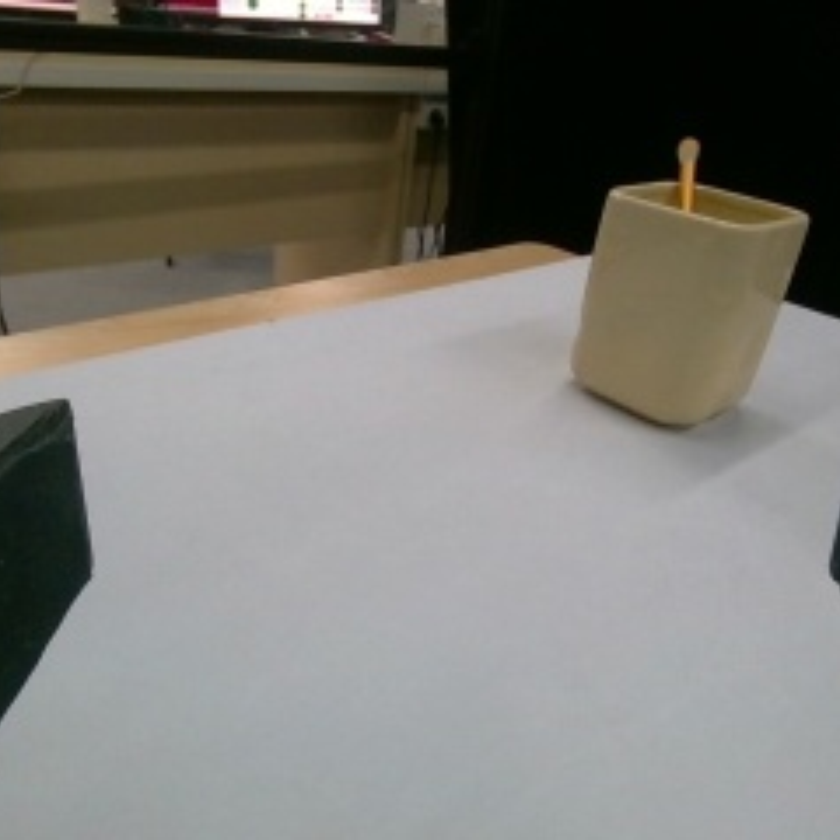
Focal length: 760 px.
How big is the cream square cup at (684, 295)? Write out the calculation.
Actual size ≈ 13.8 cm
Edge pixels: (652, 421), (713, 187)
Apparent size = √((713 − 652)² + (421 − 187)²) = 242 px
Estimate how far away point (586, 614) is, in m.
0.274
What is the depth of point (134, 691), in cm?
22.4
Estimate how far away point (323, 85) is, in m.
1.702
